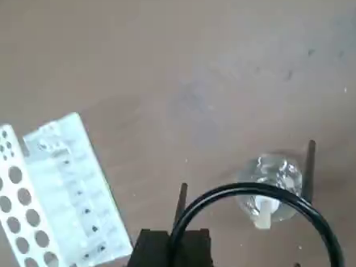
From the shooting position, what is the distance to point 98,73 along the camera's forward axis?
44.3 cm

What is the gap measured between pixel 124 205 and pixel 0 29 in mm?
323

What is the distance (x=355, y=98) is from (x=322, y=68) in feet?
0.162

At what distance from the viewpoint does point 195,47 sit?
39.5 centimetres

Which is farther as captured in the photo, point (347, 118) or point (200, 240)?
point (347, 118)

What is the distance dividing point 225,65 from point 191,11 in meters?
0.079

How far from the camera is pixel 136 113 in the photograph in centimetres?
43.0

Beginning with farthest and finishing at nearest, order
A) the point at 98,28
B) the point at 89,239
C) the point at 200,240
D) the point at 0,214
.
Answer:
the point at 89,239 → the point at 98,28 → the point at 0,214 → the point at 200,240

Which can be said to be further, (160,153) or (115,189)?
(115,189)

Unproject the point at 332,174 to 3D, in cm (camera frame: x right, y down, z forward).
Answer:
(18.2, 4.8, 35.7)

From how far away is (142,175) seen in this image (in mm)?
438

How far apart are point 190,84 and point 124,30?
117mm

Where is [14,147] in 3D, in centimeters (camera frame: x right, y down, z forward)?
(-19.3, 1.7, 38.0)

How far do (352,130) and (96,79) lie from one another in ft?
1.100

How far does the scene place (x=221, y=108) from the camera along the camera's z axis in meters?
0.392

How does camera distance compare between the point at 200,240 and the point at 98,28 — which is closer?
the point at 200,240

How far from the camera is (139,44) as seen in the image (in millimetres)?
418

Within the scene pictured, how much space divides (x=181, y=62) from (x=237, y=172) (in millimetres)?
158

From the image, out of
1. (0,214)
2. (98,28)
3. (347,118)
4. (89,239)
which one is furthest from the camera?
(89,239)

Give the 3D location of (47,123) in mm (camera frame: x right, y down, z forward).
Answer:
(-195, -14, 479)

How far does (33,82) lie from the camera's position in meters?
0.479

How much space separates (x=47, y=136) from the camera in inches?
18.35

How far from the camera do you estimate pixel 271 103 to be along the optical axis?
14.64 inches
